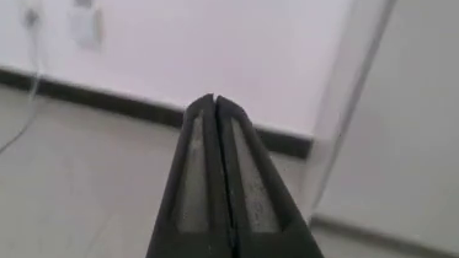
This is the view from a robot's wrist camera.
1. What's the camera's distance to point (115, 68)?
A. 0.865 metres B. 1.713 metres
A
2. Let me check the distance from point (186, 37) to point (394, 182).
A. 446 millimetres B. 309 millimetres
A
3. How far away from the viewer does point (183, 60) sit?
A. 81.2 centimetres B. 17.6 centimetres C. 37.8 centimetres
A
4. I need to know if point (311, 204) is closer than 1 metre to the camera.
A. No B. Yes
B
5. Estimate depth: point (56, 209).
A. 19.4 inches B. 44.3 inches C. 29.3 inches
C
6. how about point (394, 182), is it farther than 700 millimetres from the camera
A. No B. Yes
A
